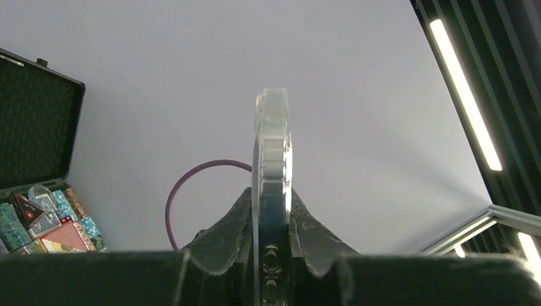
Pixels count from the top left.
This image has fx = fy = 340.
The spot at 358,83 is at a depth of eight hundred seven millimetres.
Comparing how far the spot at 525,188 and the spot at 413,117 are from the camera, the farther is the spot at 525,188.
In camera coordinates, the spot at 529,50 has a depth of one thousand eight hundred sixty-two millimetres.
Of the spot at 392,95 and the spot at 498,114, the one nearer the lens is the spot at 392,95.
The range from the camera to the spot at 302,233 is ninety-one millimetres.
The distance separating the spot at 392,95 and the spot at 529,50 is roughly one thousand six hundred twenty-three millimetres.
